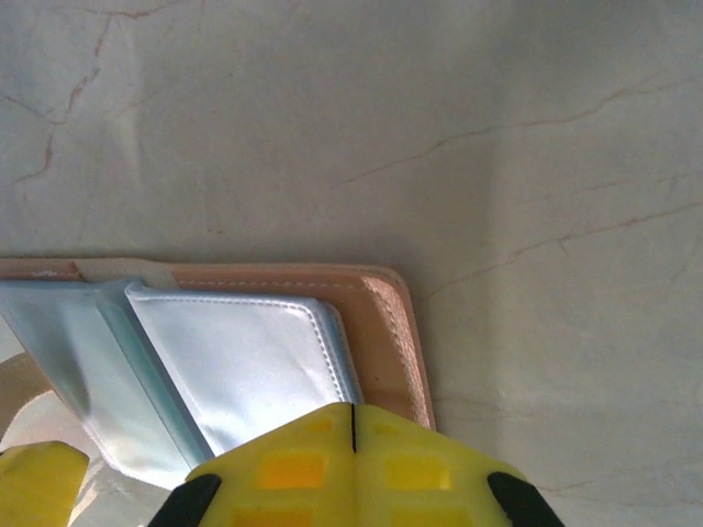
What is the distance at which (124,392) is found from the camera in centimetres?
13.8

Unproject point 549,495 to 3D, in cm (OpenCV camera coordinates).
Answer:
(5.0, 5.7, 10.5)

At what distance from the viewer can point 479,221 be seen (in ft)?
0.248

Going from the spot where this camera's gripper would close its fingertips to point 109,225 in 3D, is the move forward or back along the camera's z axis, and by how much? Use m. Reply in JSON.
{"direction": "forward", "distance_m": 0.022}

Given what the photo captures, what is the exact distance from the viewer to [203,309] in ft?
0.327

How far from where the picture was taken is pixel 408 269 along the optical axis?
8.6cm

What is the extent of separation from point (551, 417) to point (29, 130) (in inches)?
5.59

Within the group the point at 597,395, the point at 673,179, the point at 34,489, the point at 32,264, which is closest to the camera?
the point at 673,179

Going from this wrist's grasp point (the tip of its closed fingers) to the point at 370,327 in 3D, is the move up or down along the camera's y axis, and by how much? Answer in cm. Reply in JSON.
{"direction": "up", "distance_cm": 2.2}

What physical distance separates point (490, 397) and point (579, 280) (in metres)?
0.035

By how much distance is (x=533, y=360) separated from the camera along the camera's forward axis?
0.086 meters

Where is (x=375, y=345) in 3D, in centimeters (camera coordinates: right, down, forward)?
(0.6, 1.7, 9.0)

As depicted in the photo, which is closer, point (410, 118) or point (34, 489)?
point (410, 118)

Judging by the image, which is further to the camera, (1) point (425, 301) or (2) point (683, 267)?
(1) point (425, 301)

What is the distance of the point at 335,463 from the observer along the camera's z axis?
6.7cm

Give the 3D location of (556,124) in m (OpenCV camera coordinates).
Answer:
(0.031, -0.021, 0.064)

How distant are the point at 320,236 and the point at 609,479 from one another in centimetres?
8.3

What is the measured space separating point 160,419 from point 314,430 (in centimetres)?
8.3

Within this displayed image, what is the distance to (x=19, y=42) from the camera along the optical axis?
0.094m

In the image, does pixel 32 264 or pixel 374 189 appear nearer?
pixel 374 189

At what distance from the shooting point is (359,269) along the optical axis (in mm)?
86

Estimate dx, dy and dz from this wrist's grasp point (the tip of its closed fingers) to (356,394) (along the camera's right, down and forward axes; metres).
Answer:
(0.001, -0.006, 0.002)

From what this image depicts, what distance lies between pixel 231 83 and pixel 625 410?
0.324 feet

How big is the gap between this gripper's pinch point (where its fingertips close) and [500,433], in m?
0.035

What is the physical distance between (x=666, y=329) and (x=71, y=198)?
0.138m

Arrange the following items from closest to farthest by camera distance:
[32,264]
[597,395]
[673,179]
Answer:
1. [673,179]
2. [597,395]
3. [32,264]

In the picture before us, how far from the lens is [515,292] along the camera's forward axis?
0.080 m
